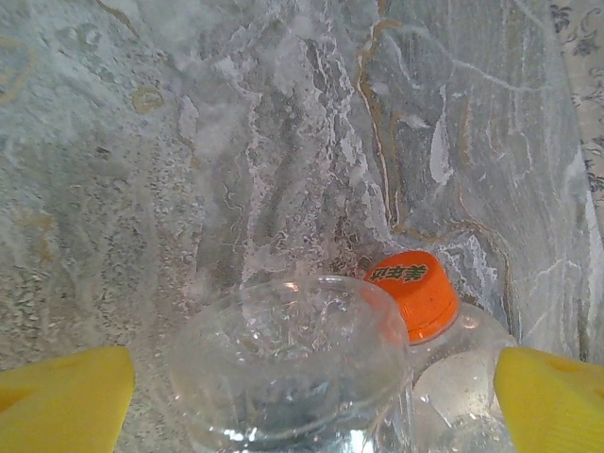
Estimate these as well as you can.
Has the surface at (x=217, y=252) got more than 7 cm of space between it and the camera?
yes
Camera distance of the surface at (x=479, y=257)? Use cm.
That's 18.8 cm.
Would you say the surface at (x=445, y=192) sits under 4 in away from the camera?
no
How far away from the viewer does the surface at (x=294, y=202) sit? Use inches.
5.3 in from the camera.
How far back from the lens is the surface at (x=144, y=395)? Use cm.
Roughly 11.9 cm.
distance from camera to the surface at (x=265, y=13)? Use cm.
The camera is 12.1 cm from the surface at (x=265, y=13).
